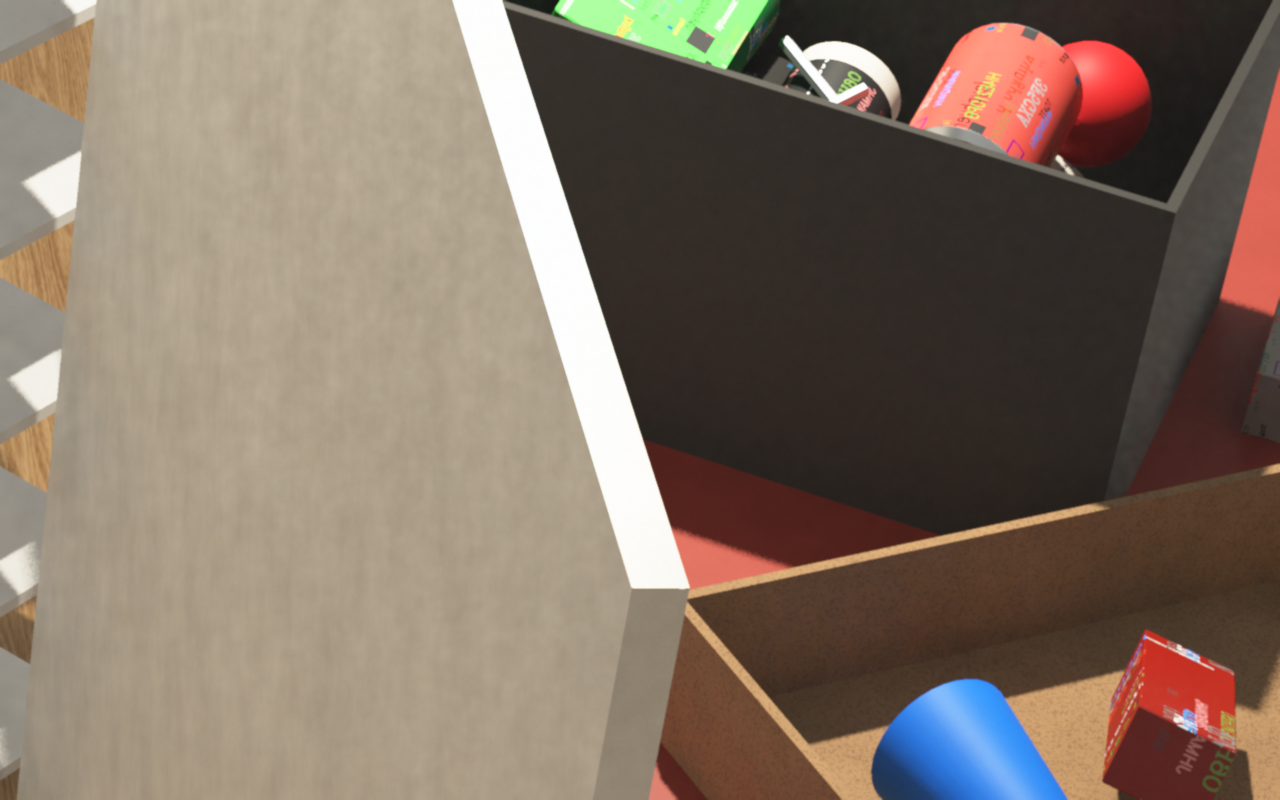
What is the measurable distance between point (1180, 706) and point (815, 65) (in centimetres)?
51.3

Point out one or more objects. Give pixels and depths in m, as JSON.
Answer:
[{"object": "ball", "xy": [1106, 105], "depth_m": 2.500}]

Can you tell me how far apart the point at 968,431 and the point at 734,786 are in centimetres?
28.1

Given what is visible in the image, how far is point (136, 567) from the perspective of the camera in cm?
280.5

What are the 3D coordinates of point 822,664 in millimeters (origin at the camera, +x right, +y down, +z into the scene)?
(87, 126, 2283)

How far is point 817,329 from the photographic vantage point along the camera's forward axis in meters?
2.381

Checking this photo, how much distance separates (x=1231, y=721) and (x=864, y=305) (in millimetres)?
317

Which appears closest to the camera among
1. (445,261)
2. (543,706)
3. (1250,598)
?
(543,706)

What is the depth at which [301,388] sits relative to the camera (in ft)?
7.398

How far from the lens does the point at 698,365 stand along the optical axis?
2.415 metres

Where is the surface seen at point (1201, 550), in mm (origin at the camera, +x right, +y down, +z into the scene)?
(279, 75, 2378)

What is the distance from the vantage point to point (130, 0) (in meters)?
2.876

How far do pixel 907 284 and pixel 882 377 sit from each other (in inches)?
2.22

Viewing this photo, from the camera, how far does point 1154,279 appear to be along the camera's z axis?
2303mm

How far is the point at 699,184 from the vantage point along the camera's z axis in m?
2.362

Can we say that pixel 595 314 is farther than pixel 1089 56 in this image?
No

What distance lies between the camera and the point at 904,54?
8.621ft

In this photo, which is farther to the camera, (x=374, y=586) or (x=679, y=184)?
(x=679, y=184)
